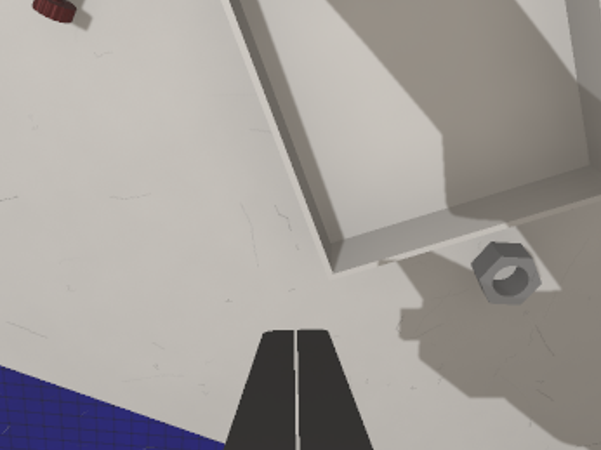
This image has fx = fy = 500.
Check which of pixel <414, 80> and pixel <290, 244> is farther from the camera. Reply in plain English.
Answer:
Of pixel <414, 80> and pixel <290, 244>, the one with the larger depth is pixel <290, 244>.
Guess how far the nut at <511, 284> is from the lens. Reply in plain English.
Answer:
The nut at <511, 284> lies at roughly 24.5 cm from the camera.
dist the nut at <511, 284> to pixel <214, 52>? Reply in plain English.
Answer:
The Euclidean distance from the nut at <511, 284> to pixel <214, 52> measures 17.6 cm.
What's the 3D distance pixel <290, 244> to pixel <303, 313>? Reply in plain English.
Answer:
The estimated distance from pixel <303, 313> to pixel <290, 244> is 4.1 cm.
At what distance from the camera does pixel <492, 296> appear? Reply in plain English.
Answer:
The distance from the camera to pixel <492, 296> is 23.9 cm.
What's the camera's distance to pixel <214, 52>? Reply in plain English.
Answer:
The scene depth at pixel <214, 52> is 20.0 cm.
